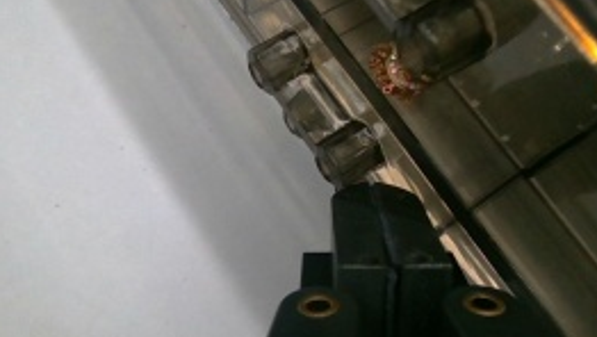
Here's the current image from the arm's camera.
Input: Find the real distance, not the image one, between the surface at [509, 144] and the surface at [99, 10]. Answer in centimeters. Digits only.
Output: 14.5
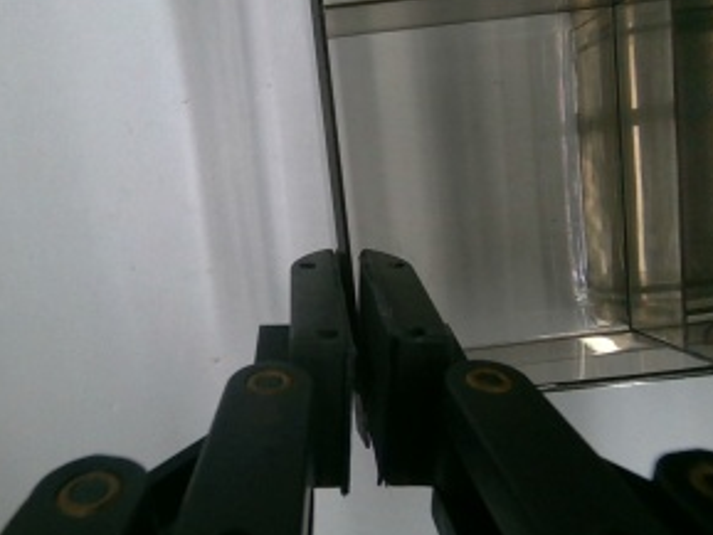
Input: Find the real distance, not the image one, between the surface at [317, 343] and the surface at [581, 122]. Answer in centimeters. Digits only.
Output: 12.2
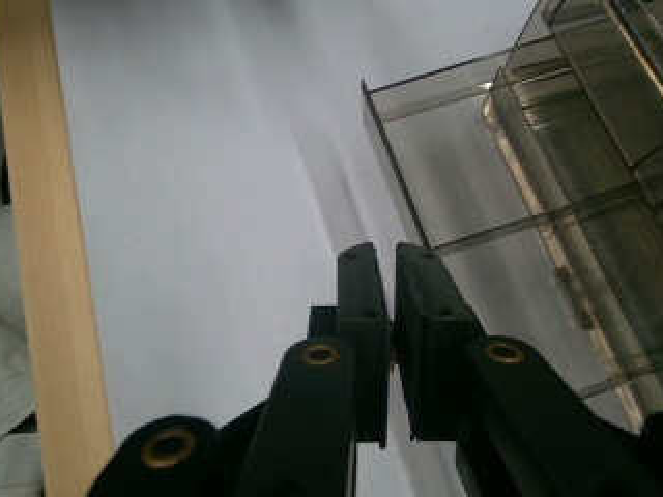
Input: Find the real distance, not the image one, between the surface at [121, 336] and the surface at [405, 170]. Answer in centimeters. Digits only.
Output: 16.7
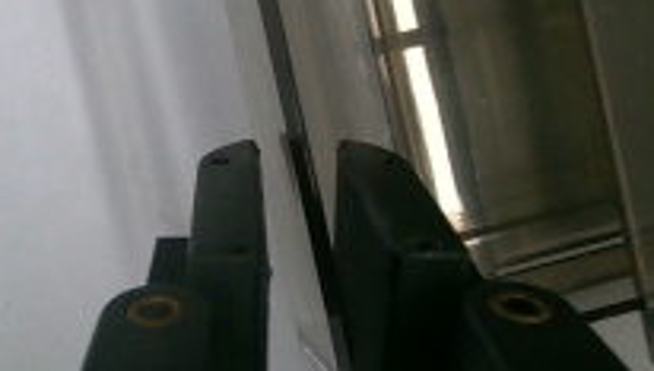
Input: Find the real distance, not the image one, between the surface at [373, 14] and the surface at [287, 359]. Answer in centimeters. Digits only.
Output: 8.2
